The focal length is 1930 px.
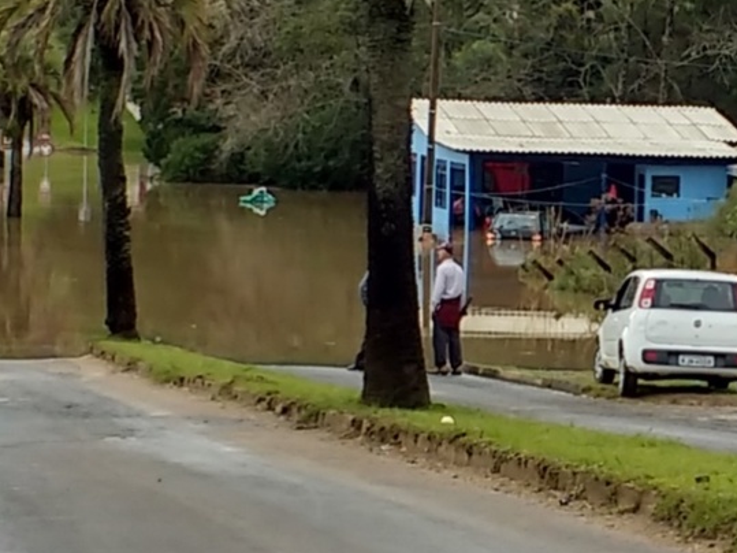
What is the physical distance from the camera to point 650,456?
14535 millimetres

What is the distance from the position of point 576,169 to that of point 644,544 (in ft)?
191

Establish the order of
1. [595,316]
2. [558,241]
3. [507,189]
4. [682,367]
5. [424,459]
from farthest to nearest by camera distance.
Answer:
[507,189] → [558,241] → [595,316] → [682,367] → [424,459]

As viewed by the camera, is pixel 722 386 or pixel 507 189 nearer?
pixel 722 386

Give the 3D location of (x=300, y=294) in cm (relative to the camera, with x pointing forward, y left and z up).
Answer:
(4855, 172, -46)

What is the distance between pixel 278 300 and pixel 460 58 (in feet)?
107

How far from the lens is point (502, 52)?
257 ft

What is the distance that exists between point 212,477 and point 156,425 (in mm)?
5370

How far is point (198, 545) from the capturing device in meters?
11.3

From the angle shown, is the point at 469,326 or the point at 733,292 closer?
the point at 733,292

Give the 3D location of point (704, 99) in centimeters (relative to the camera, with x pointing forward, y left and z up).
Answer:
(7992, -1375, 725)

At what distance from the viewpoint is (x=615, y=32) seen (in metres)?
78.0

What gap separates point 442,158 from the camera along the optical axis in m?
68.8

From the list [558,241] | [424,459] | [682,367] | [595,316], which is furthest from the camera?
[558,241]

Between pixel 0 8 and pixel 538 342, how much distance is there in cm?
1316

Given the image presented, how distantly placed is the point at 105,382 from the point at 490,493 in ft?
47.2

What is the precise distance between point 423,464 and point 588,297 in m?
26.5

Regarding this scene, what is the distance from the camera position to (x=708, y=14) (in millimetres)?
77623

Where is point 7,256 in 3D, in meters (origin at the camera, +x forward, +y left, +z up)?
(53.53, 10.07, 0.55)

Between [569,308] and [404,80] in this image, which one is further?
[569,308]

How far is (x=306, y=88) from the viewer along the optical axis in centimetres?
7890

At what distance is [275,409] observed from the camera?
21571 mm

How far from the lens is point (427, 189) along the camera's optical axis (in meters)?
52.2
